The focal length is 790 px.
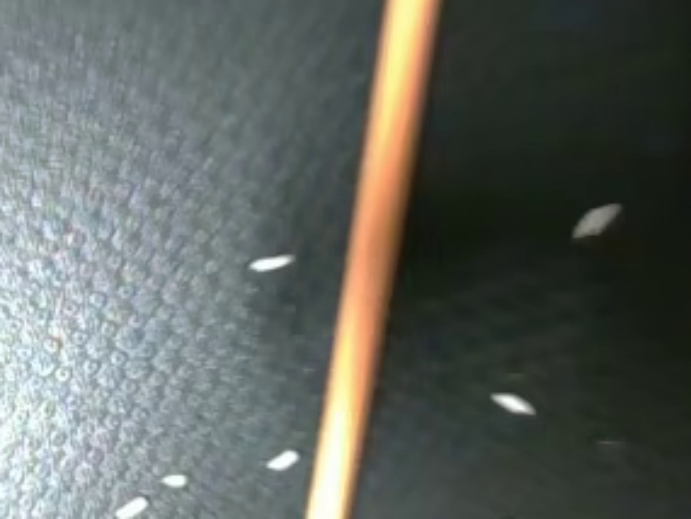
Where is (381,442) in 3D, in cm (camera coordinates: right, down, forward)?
(0.7, 3.9, 16.8)

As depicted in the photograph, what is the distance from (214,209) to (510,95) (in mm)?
61

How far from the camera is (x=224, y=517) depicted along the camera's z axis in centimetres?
16.8

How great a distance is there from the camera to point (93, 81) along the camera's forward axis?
0.152 metres

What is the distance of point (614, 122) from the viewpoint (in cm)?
16.1

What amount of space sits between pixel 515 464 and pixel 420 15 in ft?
0.304

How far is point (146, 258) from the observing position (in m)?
0.158

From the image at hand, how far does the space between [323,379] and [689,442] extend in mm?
75

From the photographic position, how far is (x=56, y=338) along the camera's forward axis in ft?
0.523

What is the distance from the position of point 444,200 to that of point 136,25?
6.9 cm

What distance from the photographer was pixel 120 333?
6.30 inches

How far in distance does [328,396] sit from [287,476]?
0.066 feet

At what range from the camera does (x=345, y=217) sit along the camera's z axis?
0.524 ft

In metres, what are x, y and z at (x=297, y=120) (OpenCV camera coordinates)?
(-0.010, -0.027, 0.156)

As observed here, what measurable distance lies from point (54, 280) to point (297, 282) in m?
0.051

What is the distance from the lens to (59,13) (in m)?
0.149

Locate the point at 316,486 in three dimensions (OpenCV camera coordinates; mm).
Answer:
(-7, 49, 168)

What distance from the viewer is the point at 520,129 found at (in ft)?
0.524
